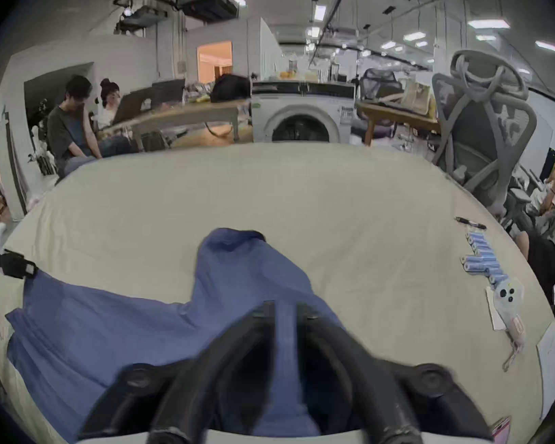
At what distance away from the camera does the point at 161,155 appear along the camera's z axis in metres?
0.73

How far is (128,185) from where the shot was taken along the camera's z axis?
50.5 centimetres

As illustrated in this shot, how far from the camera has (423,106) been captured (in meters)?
0.81

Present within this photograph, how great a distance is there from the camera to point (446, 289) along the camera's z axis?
0.706 ft

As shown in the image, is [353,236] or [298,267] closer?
[298,267]

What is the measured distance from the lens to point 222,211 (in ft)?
1.26

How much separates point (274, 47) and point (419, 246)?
7.87 metres

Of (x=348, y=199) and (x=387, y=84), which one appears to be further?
(x=387, y=84)

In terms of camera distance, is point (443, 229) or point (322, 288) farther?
point (443, 229)

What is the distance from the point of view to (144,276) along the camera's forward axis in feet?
0.83

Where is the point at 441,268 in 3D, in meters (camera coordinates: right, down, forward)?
(0.280, 0.082, 0.248)

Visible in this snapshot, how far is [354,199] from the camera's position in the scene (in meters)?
0.41

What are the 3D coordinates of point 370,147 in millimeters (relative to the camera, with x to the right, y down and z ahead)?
(416, -332, 761)

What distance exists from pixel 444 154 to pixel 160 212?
3.634 feet

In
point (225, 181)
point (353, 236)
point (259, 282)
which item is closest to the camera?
point (259, 282)

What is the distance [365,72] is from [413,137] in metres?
2.52

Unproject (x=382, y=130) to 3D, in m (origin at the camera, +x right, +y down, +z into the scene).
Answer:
(1.035, -0.912, 1.598)

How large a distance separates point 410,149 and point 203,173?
3.22 metres

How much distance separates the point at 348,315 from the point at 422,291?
12.7 centimetres

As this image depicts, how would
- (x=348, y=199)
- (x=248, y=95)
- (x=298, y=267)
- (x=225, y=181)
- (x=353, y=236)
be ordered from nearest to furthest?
(x=298, y=267)
(x=353, y=236)
(x=348, y=199)
(x=225, y=181)
(x=248, y=95)

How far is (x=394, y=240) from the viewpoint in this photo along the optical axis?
12.15 inches

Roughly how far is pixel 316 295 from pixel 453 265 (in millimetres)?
268

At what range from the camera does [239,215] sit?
373 millimetres
